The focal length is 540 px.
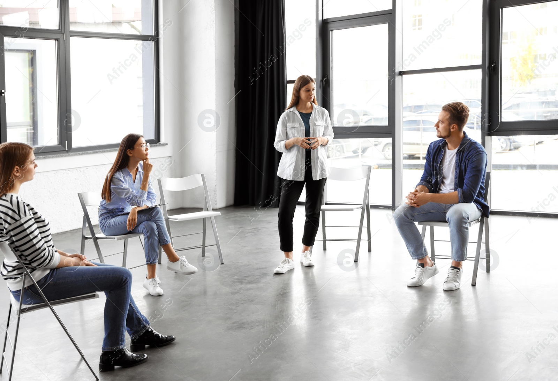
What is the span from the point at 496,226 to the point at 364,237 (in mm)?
1362

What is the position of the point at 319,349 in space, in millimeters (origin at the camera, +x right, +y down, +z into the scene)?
(181, 717, 2438)

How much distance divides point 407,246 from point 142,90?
3.94 metres

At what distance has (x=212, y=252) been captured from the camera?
14.3 ft

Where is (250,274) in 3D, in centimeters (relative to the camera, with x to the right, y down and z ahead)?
(-20, 58, 374)

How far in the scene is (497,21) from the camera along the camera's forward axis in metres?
5.58

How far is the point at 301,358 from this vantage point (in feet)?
7.72

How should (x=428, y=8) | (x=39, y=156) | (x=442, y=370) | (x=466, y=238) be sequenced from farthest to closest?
(x=428, y=8)
(x=39, y=156)
(x=466, y=238)
(x=442, y=370)

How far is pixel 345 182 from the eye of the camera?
263 inches

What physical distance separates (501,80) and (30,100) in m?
4.67

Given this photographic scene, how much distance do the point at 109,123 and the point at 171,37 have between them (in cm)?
137

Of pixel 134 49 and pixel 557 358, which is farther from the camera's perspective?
pixel 134 49

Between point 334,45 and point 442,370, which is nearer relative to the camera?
point 442,370

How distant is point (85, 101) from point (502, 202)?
4518mm

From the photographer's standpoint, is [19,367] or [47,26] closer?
[19,367]

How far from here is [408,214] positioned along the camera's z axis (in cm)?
341

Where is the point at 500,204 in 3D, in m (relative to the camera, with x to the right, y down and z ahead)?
(2.39, 0.15, 5.85)

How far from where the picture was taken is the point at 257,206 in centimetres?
669

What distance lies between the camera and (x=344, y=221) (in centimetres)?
562

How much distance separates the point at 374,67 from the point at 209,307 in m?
4.13

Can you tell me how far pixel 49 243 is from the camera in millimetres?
2119

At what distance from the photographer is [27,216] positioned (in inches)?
79.0

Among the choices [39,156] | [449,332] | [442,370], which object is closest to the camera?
[442,370]
